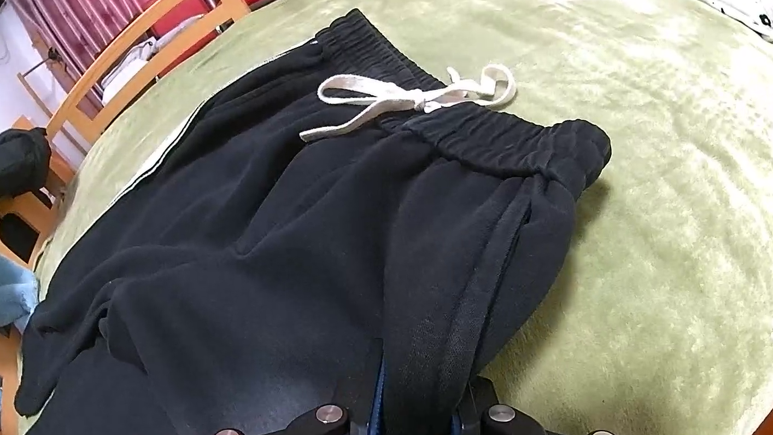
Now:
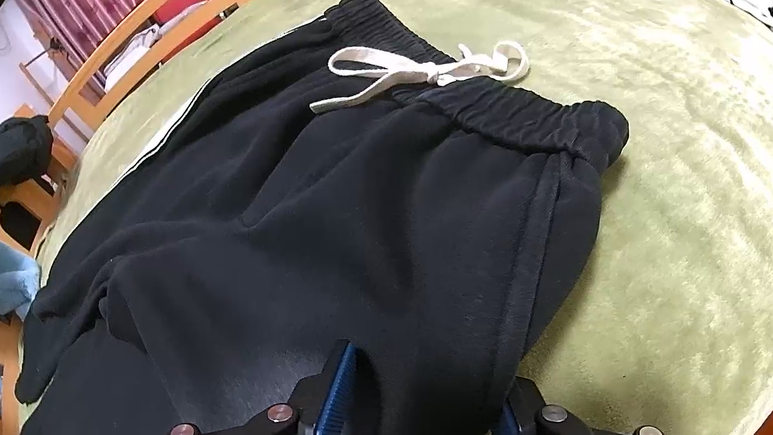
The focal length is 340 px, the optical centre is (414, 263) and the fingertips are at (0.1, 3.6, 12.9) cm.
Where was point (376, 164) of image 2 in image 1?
[361, 193]
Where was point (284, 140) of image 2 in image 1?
[275, 168]
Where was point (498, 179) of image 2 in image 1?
[473, 205]
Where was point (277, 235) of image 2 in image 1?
[269, 262]
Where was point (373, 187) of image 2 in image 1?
[360, 220]
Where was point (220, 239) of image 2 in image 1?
[214, 267]
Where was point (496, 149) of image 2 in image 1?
[475, 175]
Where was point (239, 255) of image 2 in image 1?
[232, 283]
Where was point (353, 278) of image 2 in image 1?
[341, 310]
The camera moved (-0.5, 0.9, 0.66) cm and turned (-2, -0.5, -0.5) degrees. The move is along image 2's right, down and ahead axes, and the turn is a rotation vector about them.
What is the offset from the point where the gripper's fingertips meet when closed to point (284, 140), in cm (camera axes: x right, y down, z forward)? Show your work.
Match in image 1: (275, 168)
Lens distortion: too large to triangulate
Estimated depth ≈ 20.7 cm
Right of the camera ≈ -8.8 cm
Down from the camera ≈ -8.3 cm
From the fingertips = (right, down, depth) − fingertips = (-8.8, -8.3, 20.7) − (0.1, 3.6, 12.9) = (-8.9, -11.9, 7.8) cm
Between the fingers? no
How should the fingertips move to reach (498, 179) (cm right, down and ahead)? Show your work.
Match in image 1: (473, 205)
Lens distortion: too large to triangulate
Estimated depth ≈ 14.3 cm
Right of the camera ≈ 3.7 cm
Down from the camera ≈ -3.7 cm
From the fingertips = (right, down, depth) − fingertips = (3.7, -3.7, 14.3) − (0.1, 3.6, 12.9) = (3.6, -7.3, 1.4) cm
Between the fingers? no
